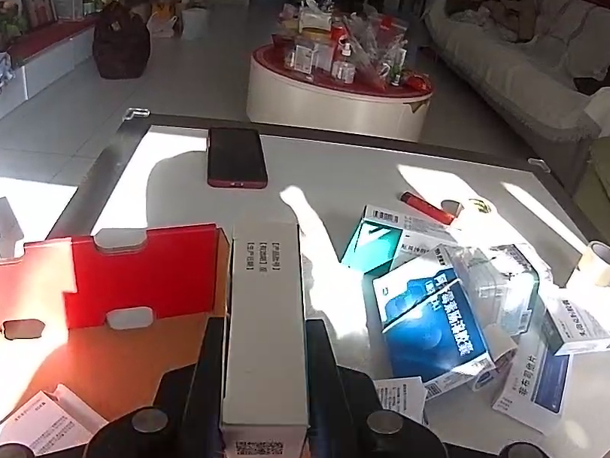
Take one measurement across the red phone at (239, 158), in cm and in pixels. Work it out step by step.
Actual size: about 7.6 cm
Edges: (207, 158), (263, 158)
Size in pixels = 263 - 207 = 56 px
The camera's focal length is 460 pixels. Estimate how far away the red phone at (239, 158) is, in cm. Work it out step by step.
Distance from the camera = focal length * actual size / size in pixels = 460 * 7.6 / 56 = 62.4 cm
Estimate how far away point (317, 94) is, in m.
1.593
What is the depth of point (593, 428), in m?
0.299
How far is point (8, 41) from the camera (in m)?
1.799
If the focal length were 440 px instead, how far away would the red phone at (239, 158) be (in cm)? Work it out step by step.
Distance from the camera = focal length * actual size / size in pixels = 440 * 7.6 / 56 = 59.7 cm
